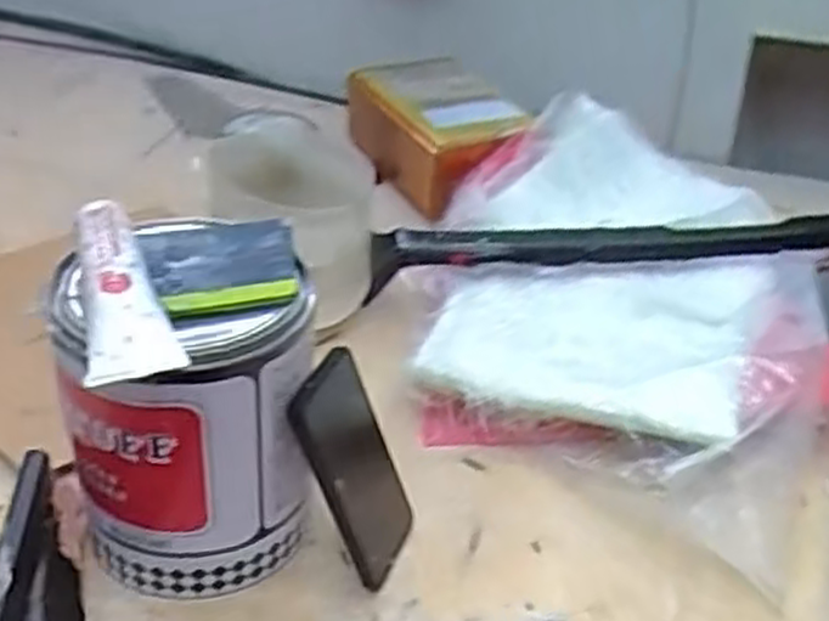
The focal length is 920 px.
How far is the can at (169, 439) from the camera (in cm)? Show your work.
Opposite edges: (181, 220), (181, 598)
Actual span ≈ 25.7 cm
Span in the image = 598 - 220 = 378 px
Distance = focal length × actual span / span in the image = 920 × 25.7 / 378 = 62.6 cm
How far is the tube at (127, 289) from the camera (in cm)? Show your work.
Opposite edges: (102, 199), (137, 378)
Actual span ≈ 10.6 cm
Span in the image = √((137 - 102)² + (378 - 199)²) = 182 px
Distance = focal length × actual span / span in the image = 920 × 10.6 / 182 = 53.6 cm
